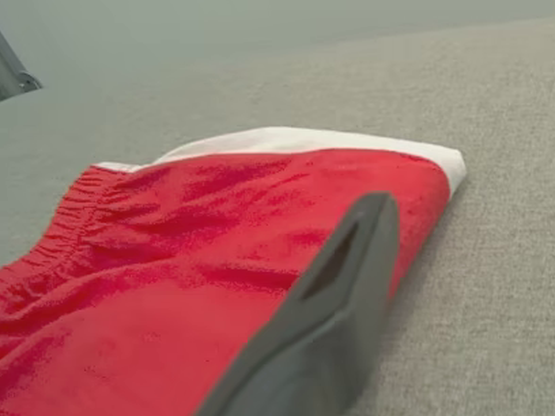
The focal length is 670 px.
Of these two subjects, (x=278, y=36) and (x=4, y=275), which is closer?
(x=4, y=275)

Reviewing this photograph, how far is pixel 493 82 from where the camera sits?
0.360 meters

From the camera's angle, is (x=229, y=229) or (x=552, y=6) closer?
(x=229, y=229)

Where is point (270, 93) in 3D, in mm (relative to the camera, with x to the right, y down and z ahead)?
(-5, -76, 465)

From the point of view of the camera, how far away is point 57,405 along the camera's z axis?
0.253 metres

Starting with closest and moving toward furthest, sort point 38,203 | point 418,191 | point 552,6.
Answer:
point 418,191 → point 38,203 → point 552,6

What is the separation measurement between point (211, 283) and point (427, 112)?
0.156 metres

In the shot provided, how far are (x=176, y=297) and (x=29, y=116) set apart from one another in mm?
399

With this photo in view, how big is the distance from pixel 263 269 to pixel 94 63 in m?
0.988

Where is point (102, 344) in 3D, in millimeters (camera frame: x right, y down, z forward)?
(-55, 45, 261)

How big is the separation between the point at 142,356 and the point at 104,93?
1.245 ft

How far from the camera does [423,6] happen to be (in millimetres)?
848

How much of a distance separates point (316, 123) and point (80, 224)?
0.141 meters

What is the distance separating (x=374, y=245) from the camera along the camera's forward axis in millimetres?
99

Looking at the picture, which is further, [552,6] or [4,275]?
[552,6]

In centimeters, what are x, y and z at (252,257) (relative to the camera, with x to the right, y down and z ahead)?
(-0.8, 1.8, 26.7)

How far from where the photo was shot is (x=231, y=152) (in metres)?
0.319

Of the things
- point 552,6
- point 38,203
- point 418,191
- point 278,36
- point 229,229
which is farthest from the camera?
point 278,36

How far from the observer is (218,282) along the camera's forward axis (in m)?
0.268

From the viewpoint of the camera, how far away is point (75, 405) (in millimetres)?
249

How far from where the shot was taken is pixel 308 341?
8.4cm

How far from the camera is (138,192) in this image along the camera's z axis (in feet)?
1.036

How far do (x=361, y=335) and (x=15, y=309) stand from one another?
0.227m
